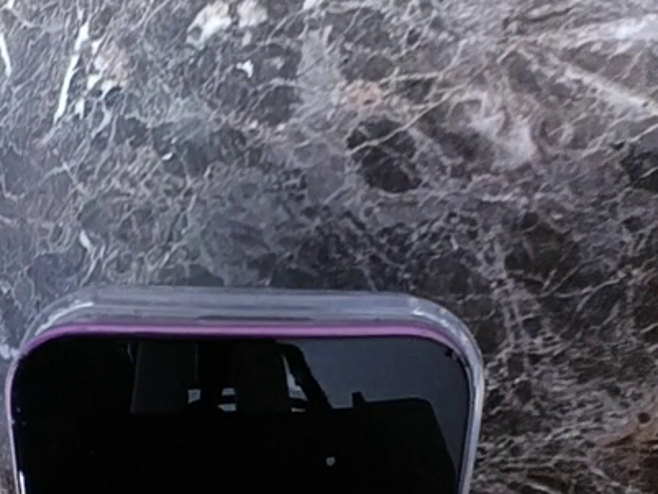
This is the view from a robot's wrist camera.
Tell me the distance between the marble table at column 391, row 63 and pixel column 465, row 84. That's roughly 0.7 inches.
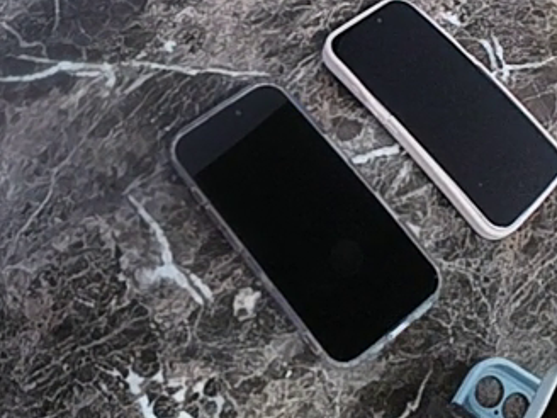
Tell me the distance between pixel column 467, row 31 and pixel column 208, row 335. That's roughly 9.7 inches.
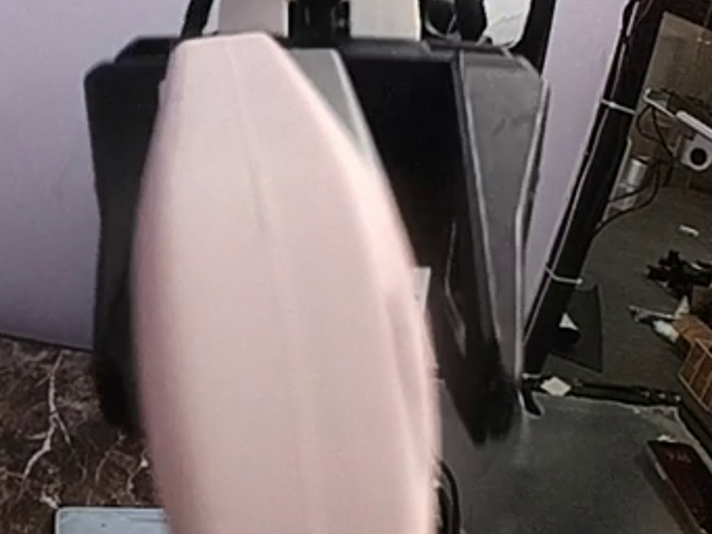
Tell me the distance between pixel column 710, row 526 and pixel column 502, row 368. That's roughly 27.3 inches.
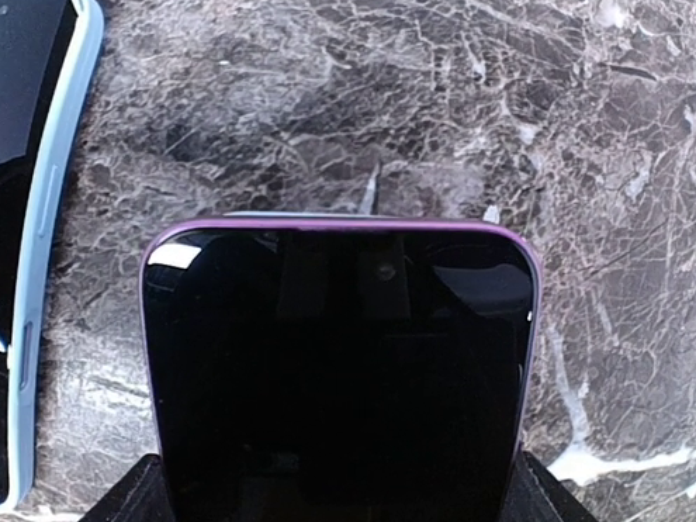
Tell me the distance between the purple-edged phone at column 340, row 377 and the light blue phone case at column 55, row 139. That's roughly 3.3 inches.
